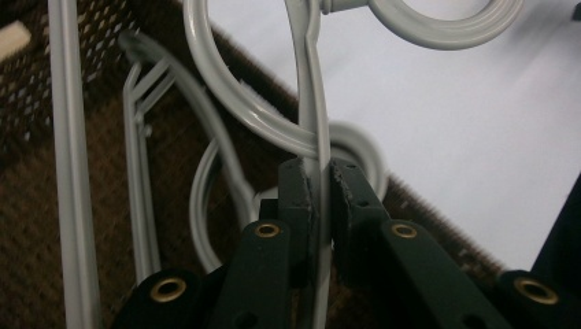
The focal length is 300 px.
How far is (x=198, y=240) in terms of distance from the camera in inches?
10.23

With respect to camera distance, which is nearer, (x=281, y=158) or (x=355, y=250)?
(x=355, y=250)

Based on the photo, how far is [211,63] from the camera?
0.325 ft

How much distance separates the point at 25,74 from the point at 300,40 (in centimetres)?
27.1

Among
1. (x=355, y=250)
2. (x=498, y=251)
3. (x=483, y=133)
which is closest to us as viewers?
(x=355, y=250)

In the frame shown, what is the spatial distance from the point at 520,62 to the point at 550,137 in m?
0.107

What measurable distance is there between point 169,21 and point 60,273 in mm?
227

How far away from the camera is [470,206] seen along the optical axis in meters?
0.308

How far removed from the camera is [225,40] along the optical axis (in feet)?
0.660

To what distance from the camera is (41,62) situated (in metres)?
0.253

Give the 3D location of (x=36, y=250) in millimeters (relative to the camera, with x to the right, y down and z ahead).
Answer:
(-213, 71, 247)

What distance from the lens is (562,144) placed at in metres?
0.346

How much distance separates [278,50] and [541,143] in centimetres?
32.6

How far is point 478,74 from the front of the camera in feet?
1.213

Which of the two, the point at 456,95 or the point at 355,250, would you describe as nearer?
the point at 355,250

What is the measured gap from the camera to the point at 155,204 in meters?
0.268

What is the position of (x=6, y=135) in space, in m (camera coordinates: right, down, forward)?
(-0.258, -0.027, 0.268)

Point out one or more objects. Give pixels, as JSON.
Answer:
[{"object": "white hanger", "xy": [308, 82]}]
